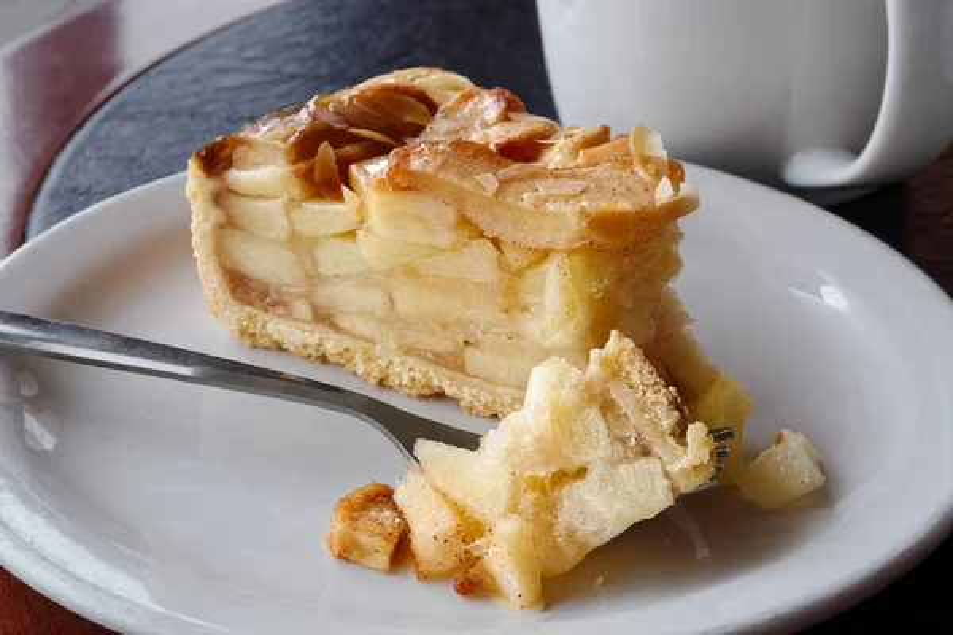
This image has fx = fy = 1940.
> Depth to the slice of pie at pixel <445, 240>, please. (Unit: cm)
39.7 cm
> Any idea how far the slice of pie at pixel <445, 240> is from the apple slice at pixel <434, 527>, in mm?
73 mm
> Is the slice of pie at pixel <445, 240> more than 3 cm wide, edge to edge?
Yes
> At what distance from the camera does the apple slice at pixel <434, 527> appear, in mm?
347 mm
